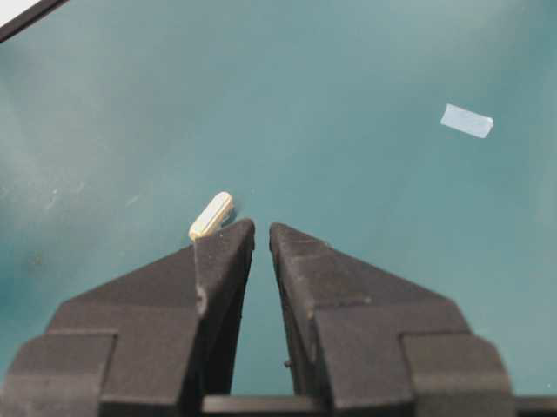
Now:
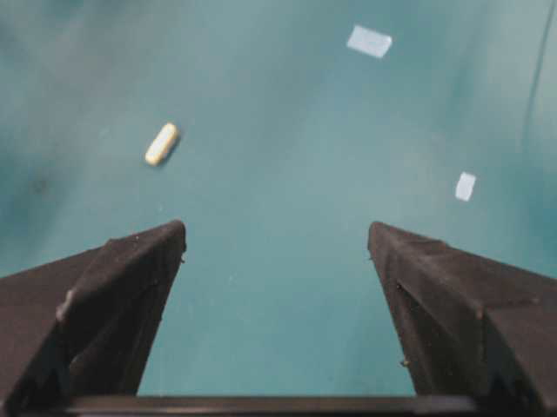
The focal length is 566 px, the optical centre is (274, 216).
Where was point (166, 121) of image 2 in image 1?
[218, 191]
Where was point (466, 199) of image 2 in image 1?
out of view
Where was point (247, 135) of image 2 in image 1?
[326, 215]
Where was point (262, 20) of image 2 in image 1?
[336, 92]
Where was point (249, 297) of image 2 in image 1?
out of view
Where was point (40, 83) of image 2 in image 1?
[57, 140]
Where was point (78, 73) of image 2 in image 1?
[108, 131]
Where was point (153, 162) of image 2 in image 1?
[199, 238]
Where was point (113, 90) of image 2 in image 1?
[151, 153]
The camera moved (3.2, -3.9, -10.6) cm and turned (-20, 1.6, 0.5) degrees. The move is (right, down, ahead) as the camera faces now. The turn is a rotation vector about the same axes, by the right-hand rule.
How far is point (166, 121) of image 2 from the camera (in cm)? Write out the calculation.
In image 1: (218, 191)
Lens distortion: small
Corrected for the turn = (218, 191) rotated by (20, -1.6, -0.5) degrees = (195, -19)
Parallax in y = -19 - 121 = -140 px
Pixels from centre = -19 - 216 = -235 px
Depth = (focal length × move down - pixels from centre × move ahead) / parallax = (566 × (-3.9) - (-235) × (-10.6)) / (-140) = (-2207.4 - 2491) / (-140) = -4698.4 / (-140) = 33.6 cm
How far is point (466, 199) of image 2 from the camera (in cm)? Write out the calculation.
In image 1: out of view, so can't triangulate
Depth by eye ≈ 36.8 cm
